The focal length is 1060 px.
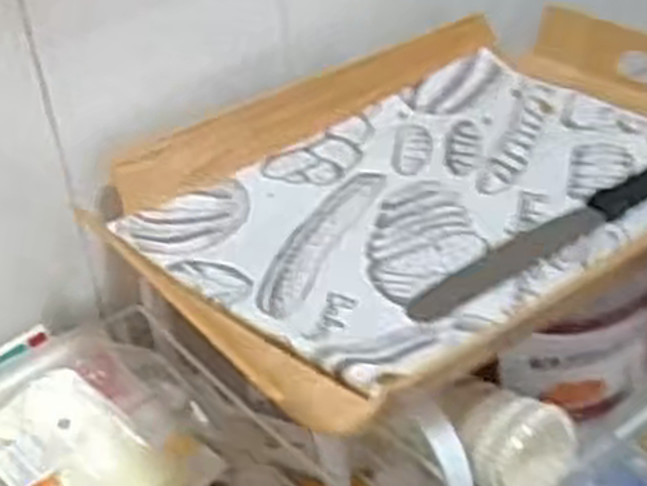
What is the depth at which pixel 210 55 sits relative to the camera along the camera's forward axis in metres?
0.78

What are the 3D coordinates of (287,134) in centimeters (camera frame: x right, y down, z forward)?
(-2.7, -8.2, 79.7)

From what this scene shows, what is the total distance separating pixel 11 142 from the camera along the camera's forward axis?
0.70 metres

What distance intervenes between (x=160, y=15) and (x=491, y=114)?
25.5cm

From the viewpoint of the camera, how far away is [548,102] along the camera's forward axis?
2.637 ft

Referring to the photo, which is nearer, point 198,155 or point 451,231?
point 451,231

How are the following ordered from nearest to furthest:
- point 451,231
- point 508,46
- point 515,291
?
1. point 515,291
2. point 451,231
3. point 508,46

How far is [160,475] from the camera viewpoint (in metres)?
0.68

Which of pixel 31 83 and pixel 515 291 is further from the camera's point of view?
pixel 31 83

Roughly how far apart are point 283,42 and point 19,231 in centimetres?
25.2

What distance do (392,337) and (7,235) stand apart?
289 millimetres

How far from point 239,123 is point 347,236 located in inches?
6.39

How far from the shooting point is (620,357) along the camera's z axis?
699mm

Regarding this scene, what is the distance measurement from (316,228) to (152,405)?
0.18 metres

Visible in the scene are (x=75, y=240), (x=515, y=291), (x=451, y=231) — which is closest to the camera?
(x=515, y=291)

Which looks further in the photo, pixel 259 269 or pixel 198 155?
pixel 198 155

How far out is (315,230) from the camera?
696 millimetres

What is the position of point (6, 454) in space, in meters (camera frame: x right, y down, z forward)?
(-0.202, 0.135, 0.675)

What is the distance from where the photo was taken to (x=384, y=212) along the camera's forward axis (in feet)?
2.31

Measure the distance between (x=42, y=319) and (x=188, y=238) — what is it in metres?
0.13

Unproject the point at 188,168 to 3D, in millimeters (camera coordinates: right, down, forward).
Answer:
(-96, -53, 760)

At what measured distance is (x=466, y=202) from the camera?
70.1 centimetres

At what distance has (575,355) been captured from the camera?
0.67 metres
